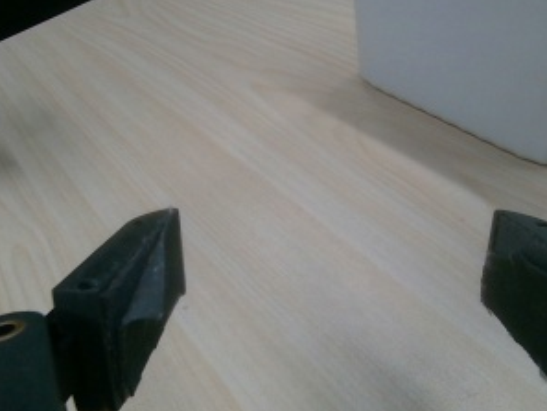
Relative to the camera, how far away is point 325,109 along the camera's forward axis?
255mm

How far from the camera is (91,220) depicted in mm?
231

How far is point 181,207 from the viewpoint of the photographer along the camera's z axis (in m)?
0.22

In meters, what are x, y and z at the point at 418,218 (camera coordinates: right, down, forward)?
(0.071, 0.006, 0.190)

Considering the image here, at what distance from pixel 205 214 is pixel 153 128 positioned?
92 millimetres

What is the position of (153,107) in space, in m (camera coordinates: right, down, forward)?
(-0.085, -0.070, 0.290)

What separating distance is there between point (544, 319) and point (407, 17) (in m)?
0.17

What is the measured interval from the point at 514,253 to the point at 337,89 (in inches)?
7.94

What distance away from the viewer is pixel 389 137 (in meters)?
0.23

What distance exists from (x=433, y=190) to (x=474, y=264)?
0.04 meters

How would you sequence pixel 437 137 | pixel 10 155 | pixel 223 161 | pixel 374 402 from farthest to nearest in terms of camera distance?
pixel 10 155 > pixel 223 161 > pixel 437 137 > pixel 374 402

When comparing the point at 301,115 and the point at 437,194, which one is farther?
the point at 301,115

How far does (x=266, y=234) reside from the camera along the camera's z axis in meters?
0.20

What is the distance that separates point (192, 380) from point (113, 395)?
10.2 centimetres

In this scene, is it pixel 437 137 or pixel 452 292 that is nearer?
pixel 452 292

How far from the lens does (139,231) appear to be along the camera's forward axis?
0.09 meters

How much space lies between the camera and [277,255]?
0.19m

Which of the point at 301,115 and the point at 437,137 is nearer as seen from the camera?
the point at 437,137

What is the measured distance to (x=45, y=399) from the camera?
2.00 inches

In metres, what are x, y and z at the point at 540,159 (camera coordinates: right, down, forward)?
(0.132, -0.023, 0.190)

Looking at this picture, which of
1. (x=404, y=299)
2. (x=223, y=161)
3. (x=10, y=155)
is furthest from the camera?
(x=10, y=155)

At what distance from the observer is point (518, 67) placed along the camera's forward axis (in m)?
0.17
